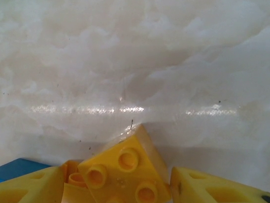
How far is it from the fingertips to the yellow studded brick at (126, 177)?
5 millimeters away.
